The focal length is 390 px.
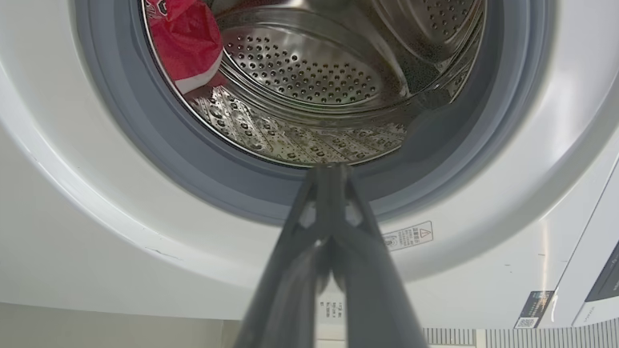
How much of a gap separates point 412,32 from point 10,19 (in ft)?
1.725

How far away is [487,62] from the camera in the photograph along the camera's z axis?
284 millimetres

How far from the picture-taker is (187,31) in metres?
0.495

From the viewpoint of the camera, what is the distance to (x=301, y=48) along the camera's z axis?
0.683 metres

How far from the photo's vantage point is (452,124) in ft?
1.115

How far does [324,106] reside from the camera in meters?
0.751

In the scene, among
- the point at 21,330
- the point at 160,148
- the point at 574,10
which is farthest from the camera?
the point at 21,330

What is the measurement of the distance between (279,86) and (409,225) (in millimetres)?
423

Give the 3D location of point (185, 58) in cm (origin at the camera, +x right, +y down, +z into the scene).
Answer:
(-15.2, -14.3, 49.0)

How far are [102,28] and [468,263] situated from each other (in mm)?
371

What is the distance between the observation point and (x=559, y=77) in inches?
10.93

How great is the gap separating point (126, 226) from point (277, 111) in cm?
38.8

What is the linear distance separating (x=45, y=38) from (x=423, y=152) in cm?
32.6

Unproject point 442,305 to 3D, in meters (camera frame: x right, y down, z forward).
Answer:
(0.140, 0.138, 0.414)

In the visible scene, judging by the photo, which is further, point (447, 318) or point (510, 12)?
point (447, 318)

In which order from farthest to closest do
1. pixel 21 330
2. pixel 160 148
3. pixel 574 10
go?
pixel 21 330
pixel 160 148
pixel 574 10

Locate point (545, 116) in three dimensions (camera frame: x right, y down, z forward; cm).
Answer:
(18.6, -4.5, 29.7)

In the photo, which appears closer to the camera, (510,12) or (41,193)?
(510,12)

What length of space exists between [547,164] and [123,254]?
0.406 metres

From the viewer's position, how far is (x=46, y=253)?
428 mm

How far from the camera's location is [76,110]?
13.50 inches

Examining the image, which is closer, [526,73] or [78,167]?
[526,73]

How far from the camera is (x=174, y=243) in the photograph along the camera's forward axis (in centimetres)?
41.7
